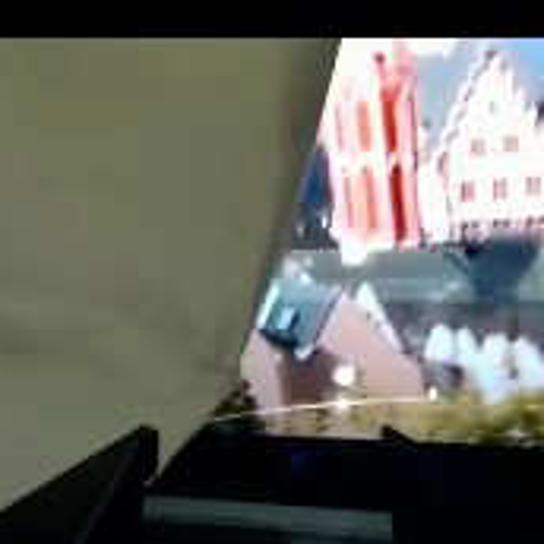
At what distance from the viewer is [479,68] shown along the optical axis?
23.6 cm

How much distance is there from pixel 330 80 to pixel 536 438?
149mm

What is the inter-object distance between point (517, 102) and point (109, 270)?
15.7cm

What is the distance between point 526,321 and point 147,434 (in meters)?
0.156

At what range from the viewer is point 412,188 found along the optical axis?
252 mm

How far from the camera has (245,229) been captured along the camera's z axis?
266 mm

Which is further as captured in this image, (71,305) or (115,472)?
(71,305)

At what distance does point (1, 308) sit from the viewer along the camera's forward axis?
29.9 centimetres

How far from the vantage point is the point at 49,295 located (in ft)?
0.961

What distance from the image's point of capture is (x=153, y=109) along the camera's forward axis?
25.8 centimetres

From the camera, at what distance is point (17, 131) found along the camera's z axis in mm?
272

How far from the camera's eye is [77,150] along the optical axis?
0.269 meters

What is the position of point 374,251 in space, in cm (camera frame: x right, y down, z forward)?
(3.7, -0.7, 26.3)

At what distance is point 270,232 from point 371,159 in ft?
0.144

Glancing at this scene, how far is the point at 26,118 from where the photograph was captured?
0.270 metres

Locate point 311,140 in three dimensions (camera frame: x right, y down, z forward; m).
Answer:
(0.013, -0.044, 0.252)

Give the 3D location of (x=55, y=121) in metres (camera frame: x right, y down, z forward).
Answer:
(-0.079, -0.054, 0.268)

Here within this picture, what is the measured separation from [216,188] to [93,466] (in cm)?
14.1

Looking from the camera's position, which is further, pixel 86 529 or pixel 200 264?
pixel 200 264

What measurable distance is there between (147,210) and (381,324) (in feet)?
0.318
